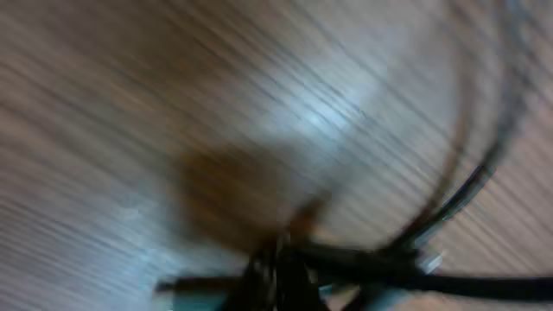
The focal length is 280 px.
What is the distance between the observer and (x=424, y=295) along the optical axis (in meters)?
0.113

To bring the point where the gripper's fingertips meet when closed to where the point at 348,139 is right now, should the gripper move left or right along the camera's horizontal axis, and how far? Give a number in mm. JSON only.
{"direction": "right", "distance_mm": 24}

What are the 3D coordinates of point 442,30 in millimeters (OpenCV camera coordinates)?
(50, -38, 84)

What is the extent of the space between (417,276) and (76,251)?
115 mm

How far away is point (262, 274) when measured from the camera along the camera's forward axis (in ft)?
0.226

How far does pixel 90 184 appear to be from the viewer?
0.084 meters

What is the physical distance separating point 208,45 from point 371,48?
4.7 centimetres

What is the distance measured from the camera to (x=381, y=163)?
3.72 inches

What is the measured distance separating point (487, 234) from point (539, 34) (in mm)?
73

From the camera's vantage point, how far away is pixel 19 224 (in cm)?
8.5

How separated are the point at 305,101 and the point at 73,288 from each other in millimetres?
99

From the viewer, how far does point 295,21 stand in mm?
78

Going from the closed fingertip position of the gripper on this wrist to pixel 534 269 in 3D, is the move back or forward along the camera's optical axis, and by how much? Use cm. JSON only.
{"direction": "forward", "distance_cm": 2.4}

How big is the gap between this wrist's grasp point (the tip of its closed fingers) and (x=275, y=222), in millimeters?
11

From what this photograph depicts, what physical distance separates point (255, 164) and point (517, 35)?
0.301ft

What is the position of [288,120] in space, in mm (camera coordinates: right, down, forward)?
(3, -11, 86)

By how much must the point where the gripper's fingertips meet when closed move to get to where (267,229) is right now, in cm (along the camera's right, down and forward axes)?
(-0.2, -0.9, 0.1)

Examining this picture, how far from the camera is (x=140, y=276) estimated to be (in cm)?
9.5

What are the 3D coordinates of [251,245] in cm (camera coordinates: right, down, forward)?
(-0.9, 3.1, 9.7)

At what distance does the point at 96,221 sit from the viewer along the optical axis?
88 mm

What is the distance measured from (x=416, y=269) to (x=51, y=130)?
131 mm

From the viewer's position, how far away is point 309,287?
0.207 feet
